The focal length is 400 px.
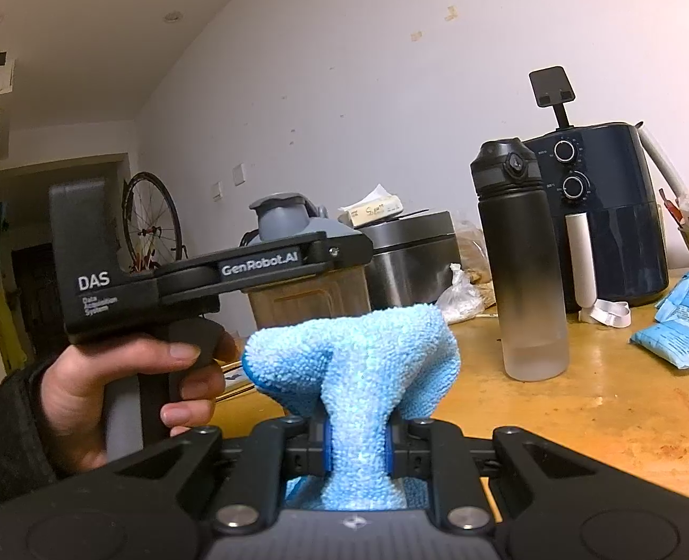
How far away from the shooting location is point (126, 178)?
8.617 feet

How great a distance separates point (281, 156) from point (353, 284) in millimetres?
1435

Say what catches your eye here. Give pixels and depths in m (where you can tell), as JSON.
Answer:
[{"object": "light blue microfibre cloth", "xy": [354, 357], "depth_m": 0.110}, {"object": "wooden table", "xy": [619, 426], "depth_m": 0.227}, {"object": "black water bottle", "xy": [522, 266]}, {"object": "dark blue air fryer", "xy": [614, 213], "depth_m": 0.487}]

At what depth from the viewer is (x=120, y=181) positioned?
268.2 cm

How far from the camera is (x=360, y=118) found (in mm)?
1282

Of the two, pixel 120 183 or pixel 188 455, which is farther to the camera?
pixel 120 183

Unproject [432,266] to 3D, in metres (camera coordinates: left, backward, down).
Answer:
(-0.168, -0.746, -0.026)

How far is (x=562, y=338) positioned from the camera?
1.152ft

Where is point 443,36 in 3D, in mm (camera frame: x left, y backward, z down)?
(-295, -1012, -749)

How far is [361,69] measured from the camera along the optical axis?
1.23m

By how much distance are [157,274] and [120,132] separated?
3.10m

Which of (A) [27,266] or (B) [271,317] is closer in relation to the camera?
(B) [271,317]

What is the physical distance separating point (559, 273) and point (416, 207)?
884mm

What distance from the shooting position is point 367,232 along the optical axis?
2.343ft

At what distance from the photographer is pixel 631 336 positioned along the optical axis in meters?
0.39

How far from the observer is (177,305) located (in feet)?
0.59

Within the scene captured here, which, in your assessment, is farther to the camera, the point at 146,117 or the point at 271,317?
the point at 146,117

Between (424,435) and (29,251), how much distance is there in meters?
4.50
